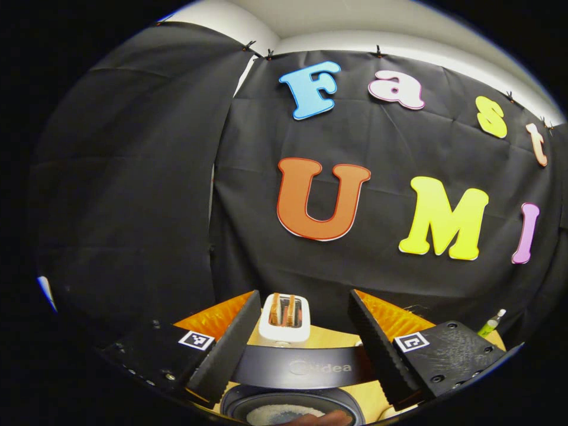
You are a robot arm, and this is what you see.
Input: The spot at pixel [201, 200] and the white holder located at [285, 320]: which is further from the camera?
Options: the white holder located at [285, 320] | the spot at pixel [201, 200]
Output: the spot at pixel [201, 200]
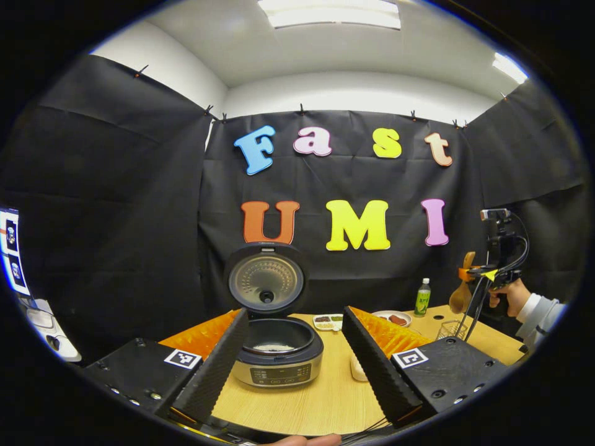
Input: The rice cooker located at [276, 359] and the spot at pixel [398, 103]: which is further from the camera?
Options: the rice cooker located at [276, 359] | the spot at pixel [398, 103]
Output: the spot at pixel [398, 103]
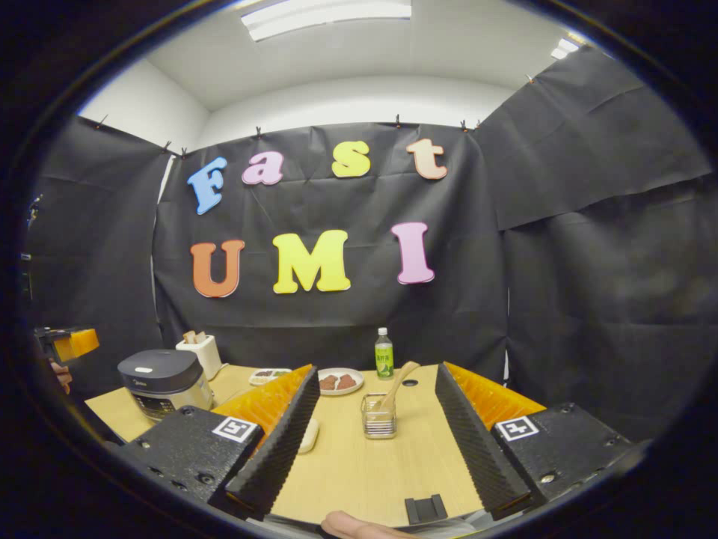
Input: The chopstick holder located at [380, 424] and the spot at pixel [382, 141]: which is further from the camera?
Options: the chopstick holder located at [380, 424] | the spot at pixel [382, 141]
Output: the spot at pixel [382, 141]
